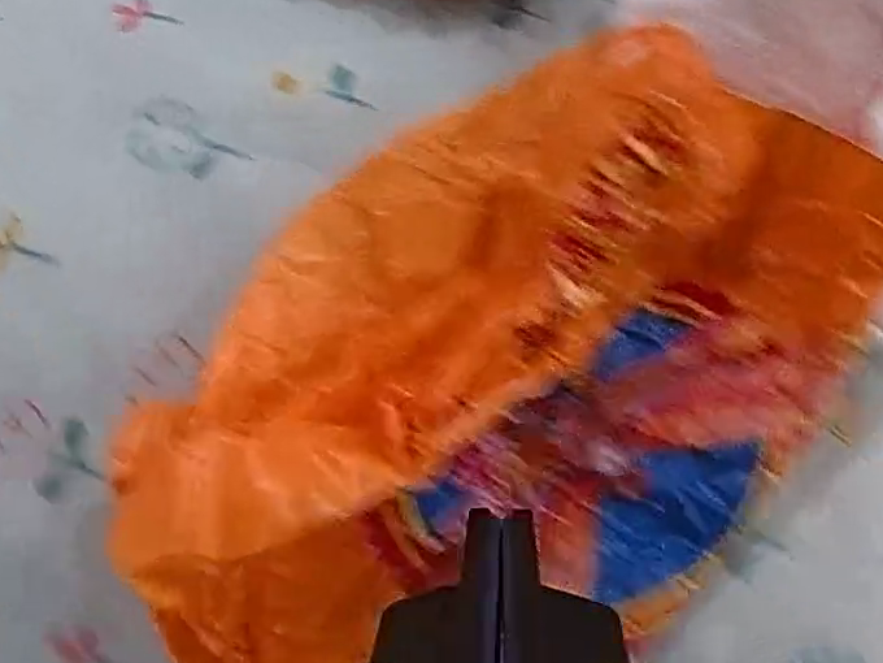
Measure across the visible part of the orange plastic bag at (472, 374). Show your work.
Physical size ≈ 8.7 cm
Endpoints: (292, 222), (701, 569)
Apparent size = √((701 − 292)² + (569 − 222)²) = 536 px
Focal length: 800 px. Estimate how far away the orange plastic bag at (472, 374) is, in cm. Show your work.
Distance = focal length × physical size / apparent size = 800 × 8.7 / 536 = 13.0 cm
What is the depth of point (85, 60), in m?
0.155
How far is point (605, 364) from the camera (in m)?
0.127
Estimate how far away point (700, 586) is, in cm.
13.4
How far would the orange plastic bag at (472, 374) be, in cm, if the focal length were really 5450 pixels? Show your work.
Distance = focal length × physical size / apparent size = 5450 × 8.7 / 536 = 88.5 cm
